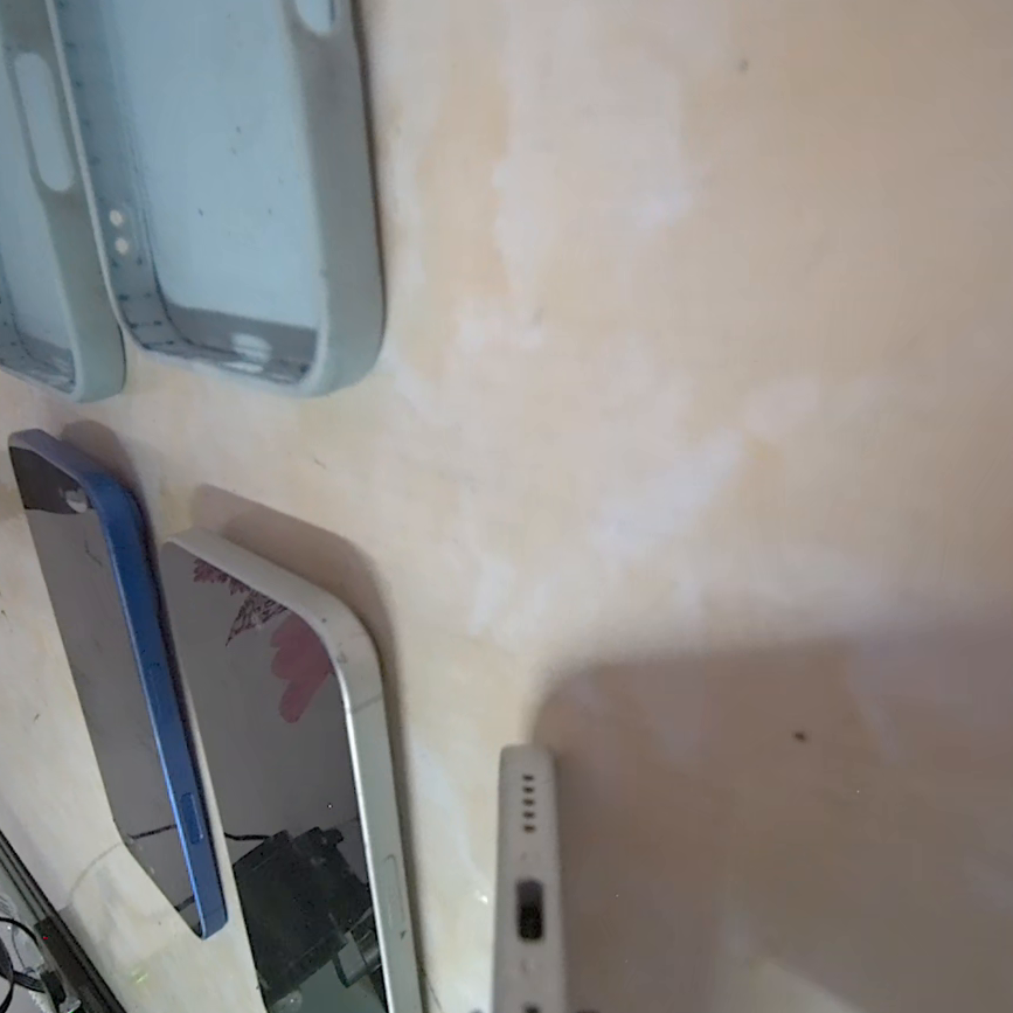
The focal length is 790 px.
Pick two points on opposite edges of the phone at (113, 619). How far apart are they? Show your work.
Actual span ≈ 14.7 cm
Edges: (62, 441), (206, 937)
Span in pixels = √((206 − 62)² + (937 − 441)²) = 516 px
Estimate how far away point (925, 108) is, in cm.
6.1
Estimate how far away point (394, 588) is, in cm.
13.2
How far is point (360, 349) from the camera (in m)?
0.114
